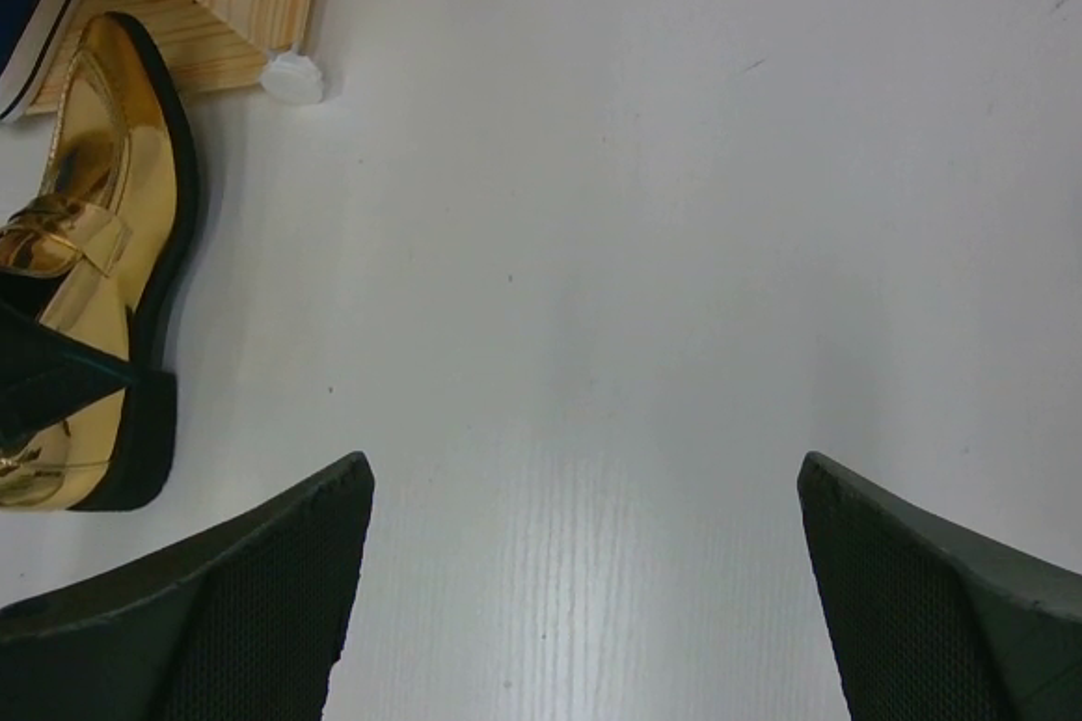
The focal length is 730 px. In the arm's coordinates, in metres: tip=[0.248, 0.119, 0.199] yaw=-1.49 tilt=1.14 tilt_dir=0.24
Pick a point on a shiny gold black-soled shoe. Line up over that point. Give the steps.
Shiny gold black-soled shoe: pixel (92, 258)
Spot straight below the gripper: (723, 512)
Offset right in the image ≈ -0.322 m
Offset up in the image ≈ 0.138 m
Image right, in the arm's axes = (cos(yaw), sin(yaw)) = (cos(-1.49), sin(-1.49)) = (0.081, -0.997)
Image up, in the arm's axes = (-sin(yaw), cos(yaw)) = (0.997, 0.081)
Move = offset right * image right + offset up * image up = -0.322 * (0.081, -0.997) + 0.138 * (0.997, 0.081) = (0.112, 0.332) m
Target = tip + move = (0.248, 0.119) + (0.112, 0.332) = (0.360, 0.451) m
Length of the move = sqrt(0.112^2 + 0.332^2) = 0.350 m
Lined up before moving (within 0.02 m)? 0.350 >= 0.02, so no
